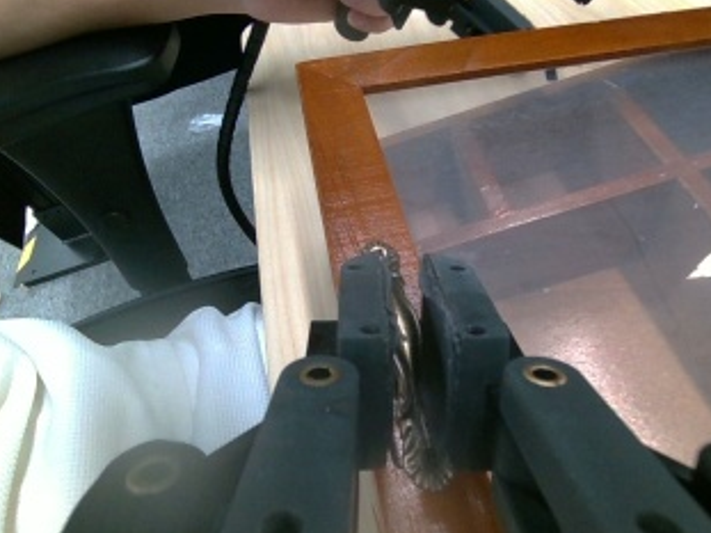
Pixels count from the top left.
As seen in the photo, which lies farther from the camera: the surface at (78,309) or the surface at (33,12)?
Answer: the surface at (78,309)
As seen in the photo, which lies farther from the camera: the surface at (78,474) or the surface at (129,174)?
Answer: the surface at (129,174)
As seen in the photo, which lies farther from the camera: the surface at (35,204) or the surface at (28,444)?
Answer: the surface at (35,204)
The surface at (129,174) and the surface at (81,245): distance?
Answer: approximately 119.8 cm
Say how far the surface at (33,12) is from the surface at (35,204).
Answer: approximately 124.2 cm
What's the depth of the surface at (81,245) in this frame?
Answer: approximately 144.0 cm
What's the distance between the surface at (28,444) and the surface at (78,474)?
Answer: approximately 3.2 cm
